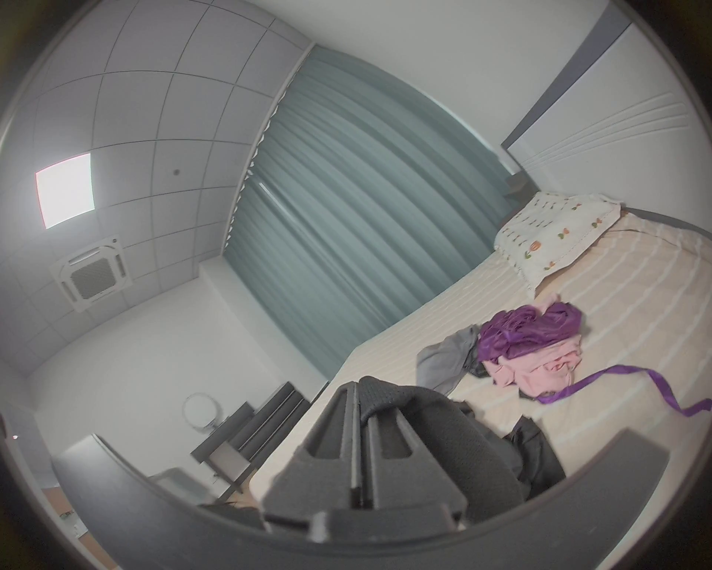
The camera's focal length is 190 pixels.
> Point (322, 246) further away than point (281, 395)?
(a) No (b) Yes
a
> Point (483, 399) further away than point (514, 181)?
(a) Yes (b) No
b
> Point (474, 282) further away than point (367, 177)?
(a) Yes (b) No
b
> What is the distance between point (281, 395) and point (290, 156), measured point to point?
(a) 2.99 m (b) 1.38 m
a
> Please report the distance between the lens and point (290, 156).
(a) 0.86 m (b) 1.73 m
b
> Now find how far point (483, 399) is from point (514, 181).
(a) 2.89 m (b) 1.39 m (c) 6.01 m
b
